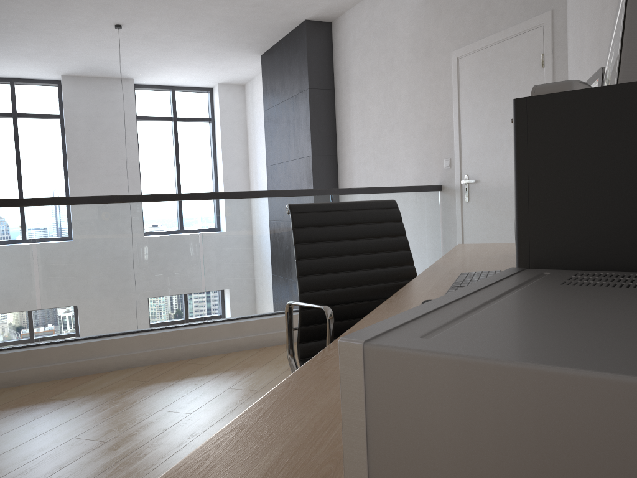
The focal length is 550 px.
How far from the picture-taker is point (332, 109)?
619cm

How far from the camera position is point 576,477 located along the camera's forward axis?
0.20 metres

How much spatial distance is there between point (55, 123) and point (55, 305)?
5.90 meters

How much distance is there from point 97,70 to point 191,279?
210 inches

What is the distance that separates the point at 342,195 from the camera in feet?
13.8

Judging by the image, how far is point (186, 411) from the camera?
8.91ft

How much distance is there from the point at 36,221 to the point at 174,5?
3044 millimetres

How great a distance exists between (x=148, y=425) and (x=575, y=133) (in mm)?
2499

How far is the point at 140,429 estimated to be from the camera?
252 cm

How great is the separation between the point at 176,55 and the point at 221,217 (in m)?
4.23

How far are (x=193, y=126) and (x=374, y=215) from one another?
7.71m

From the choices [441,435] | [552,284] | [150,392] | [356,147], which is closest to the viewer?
[441,435]

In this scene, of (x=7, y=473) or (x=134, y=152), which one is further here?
(x=134, y=152)

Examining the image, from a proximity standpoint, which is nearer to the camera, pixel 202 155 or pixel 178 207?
pixel 178 207

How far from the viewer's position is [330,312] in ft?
5.28

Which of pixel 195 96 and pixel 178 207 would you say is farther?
pixel 195 96

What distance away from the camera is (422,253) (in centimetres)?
454

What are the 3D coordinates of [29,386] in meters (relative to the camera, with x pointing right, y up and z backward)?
(-1.69, -0.86, -3.22)

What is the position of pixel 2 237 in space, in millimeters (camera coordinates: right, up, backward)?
(-1873, 9, -3267)

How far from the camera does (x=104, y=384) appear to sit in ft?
10.5

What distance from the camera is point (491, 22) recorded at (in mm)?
3930

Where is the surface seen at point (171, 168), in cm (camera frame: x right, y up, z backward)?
(-243, 117, -911)

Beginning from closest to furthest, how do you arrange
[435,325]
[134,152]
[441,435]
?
[441,435]
[435,325]
[134,152]
